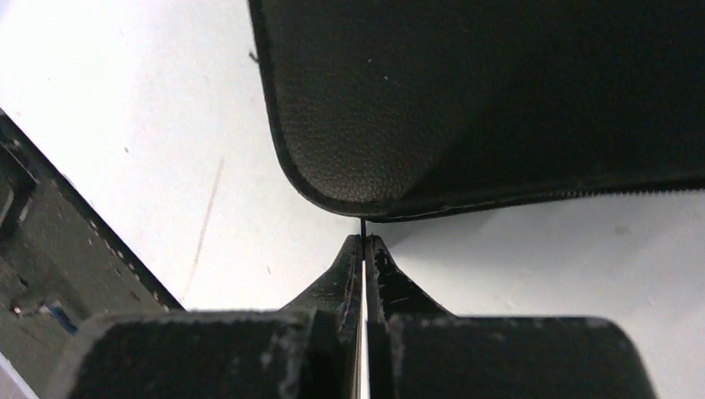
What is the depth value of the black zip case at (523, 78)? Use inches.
4.6 in.
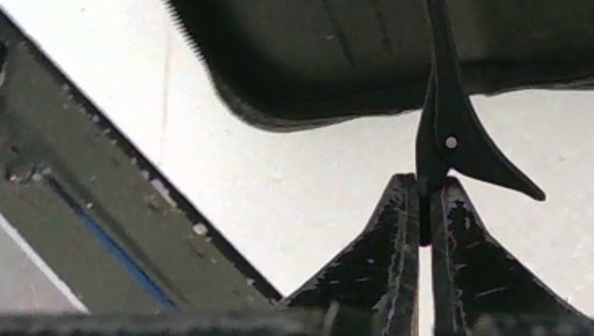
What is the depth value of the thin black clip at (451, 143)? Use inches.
5.0 in.
